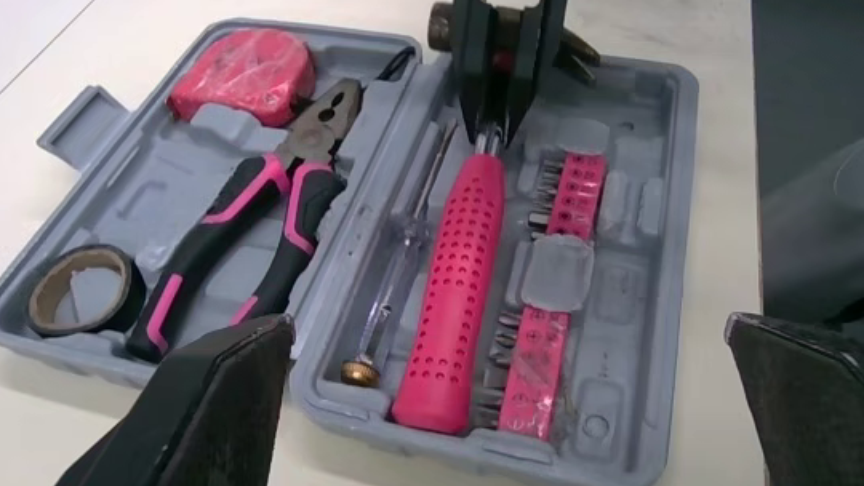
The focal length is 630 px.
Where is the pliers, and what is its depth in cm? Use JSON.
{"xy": [298, 171], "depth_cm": 25.9}
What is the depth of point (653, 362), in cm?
20.1
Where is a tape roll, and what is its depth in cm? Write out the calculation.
Location: (52, 286)
Edge pixels: (30, 294), (145, 284)
Size in pixels = √((145 - 30)² + (294 - 284)²) = 115 px
Physical size ≈ 4.1 cm
Distance from the camera = focal length · physical size / size in pixels = 630 · 4.1 / 115 = 22.5 cm
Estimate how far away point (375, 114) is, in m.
0.279
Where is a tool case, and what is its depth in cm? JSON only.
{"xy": [156, 168], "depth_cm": 27.7}
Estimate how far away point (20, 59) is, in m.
0.344
